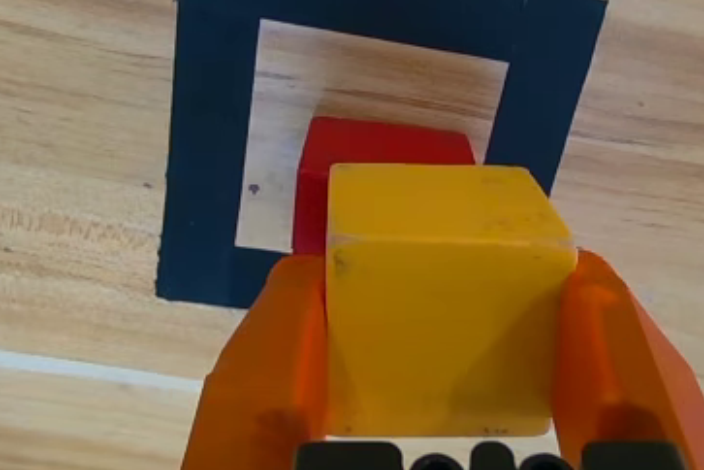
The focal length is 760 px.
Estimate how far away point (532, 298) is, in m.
0.13
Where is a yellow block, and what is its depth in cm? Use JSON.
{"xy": [450, 257], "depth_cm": 12.4}
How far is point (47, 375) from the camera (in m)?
0.23
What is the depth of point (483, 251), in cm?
12.4
